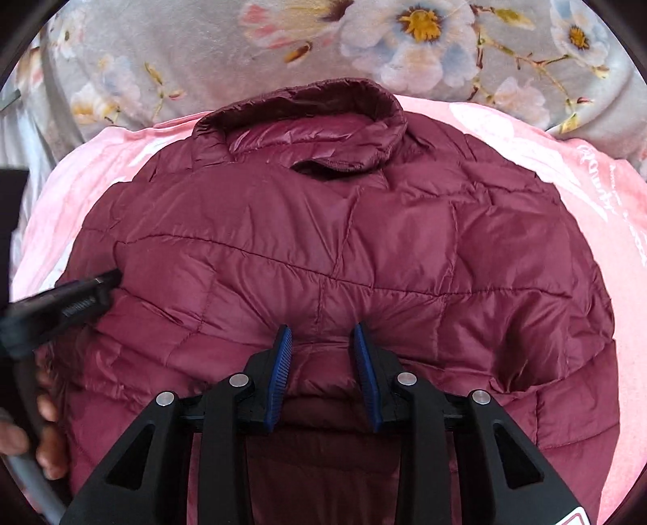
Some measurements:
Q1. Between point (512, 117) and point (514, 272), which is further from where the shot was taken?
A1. Point (512, 117)

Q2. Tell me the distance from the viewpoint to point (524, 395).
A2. About 7.9 cm

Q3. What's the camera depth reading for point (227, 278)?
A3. About 12.3 cm

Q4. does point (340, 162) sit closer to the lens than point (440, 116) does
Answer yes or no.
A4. Yes

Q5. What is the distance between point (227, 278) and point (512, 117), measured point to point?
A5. About 50.0 cm

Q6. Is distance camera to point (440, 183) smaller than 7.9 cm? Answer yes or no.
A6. No

